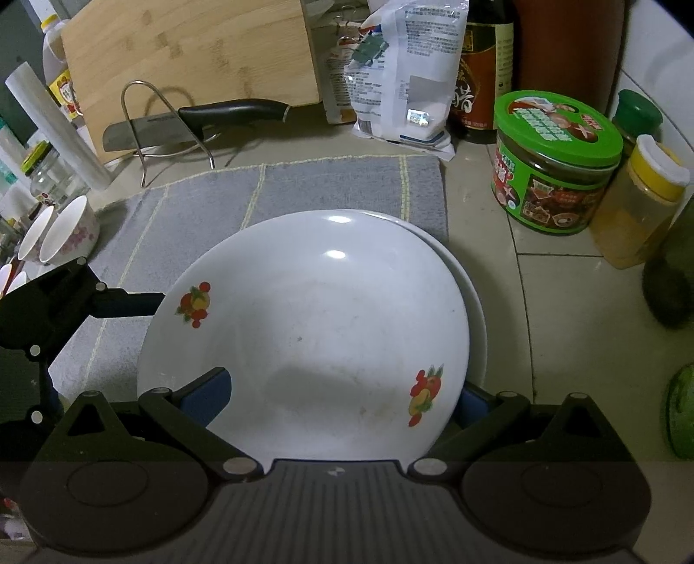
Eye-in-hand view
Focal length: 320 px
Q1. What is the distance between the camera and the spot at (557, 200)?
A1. 17.7 cm.

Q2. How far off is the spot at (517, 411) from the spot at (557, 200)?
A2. 17.2 cm.

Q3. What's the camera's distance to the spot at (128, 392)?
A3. 22.9 cm.

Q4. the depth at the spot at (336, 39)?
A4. 25.7 cm.

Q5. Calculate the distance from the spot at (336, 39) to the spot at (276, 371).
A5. 32.3 cm.

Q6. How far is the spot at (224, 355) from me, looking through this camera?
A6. 17.6 cm.

